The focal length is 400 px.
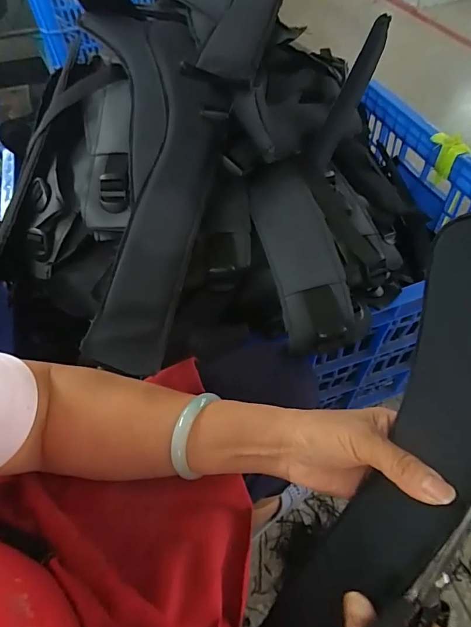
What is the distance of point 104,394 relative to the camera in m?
0.334

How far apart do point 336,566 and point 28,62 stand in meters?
2.143

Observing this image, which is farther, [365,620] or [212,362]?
[212,362]

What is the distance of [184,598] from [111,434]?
166 mm

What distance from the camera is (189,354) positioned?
411mm

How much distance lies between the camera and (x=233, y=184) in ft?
1.374

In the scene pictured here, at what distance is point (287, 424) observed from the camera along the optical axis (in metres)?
0.302

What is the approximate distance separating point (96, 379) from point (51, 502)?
106 millimetres

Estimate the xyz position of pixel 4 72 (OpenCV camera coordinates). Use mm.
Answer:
(-1000, -1043, 1740)

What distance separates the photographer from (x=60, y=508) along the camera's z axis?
1.090 feet

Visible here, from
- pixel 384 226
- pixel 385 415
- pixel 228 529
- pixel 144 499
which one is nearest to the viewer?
pixel 385 415

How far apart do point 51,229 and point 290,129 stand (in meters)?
0.292

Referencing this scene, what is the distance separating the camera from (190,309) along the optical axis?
1.329ft

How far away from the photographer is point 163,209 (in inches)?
15.58

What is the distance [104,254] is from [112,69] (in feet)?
0.798

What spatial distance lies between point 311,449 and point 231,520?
15.0 cm

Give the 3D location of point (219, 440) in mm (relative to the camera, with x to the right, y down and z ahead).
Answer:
(-12, 99, 312)

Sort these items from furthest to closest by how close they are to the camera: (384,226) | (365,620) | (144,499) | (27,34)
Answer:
(27,34), (384,226), (144,499), (365,620)

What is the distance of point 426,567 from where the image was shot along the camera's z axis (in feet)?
0.799

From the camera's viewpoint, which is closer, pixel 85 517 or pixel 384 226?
pixel 85 517

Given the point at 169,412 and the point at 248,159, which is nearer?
the point at 169,412

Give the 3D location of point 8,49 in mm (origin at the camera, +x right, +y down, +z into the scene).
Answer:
(-945, -1101, 1675)

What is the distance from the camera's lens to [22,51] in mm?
1680
